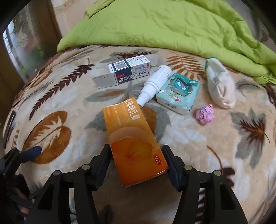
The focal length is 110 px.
Question: What gripper opening do I need for the orange rectangular cardboard box located at [132, 137]? (in inches)
Answer: Approx. 1.8 inches.

Question: Between the orange rectangular cardboard box located at [132, 137] and the white plastic bottle located at [155, 84], which is at greater depth?
Answer: The white plastic bottle.

Question: From where this photo was taken, how far away is the leaf-patterned fleece blanket located at [198, 142]? (in inches)
Answer: Approx. 4.7 inches.

